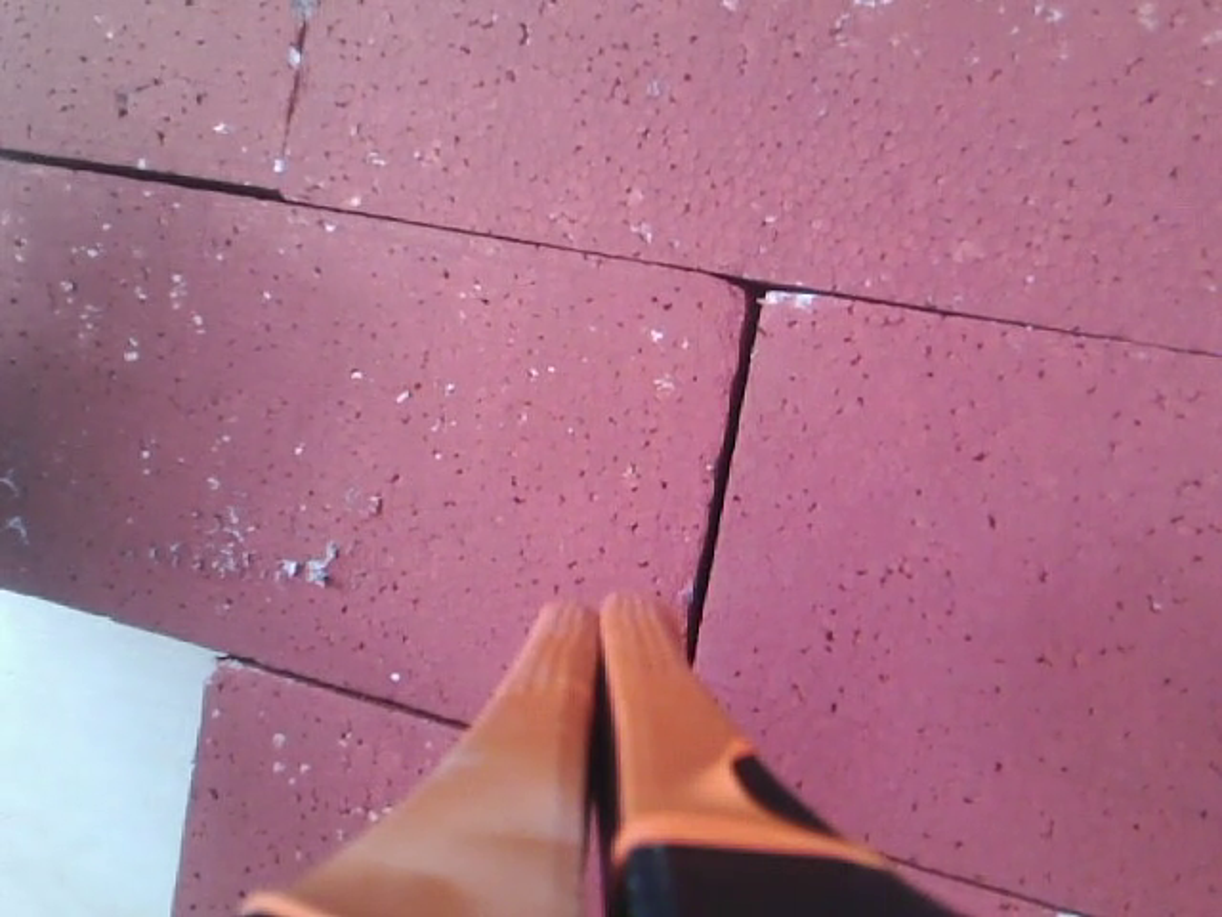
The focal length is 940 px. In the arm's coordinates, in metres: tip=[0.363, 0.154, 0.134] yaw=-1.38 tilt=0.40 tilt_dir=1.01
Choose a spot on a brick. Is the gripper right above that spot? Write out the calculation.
Brick: pixel (961, 635)
Spot straight below the gripper: (729, 521)
Gap right in the picture ≈ 0.051 m
Gap up in the picture ≈ -0.021 m
Picture right, in the arm's axes = (cos(yaw), sin(yaw)) = (cos(-1.38), sin(-1.38)) = (0.190, -0.982)
Picture up, in the arm's axes = (-sin(yaw), cos(yaw)) = (0.982, 0.190)
Move = gap right · picture right + gap up · picture up = 0.051 · (0.190, -0.982) + (-0.021) · (0.982, 0.190) = (-0.011, -0.054) m
Goal = tip + move = (0.363, 0.154) + (-0.011, -0.054) = (0.352, 0.100) m
Distance to move = √((-0.011)² + (-0.054)²) = 0.055 m
Lined up (within 0.02 m)? 0.055 ≥ 0.02, so no
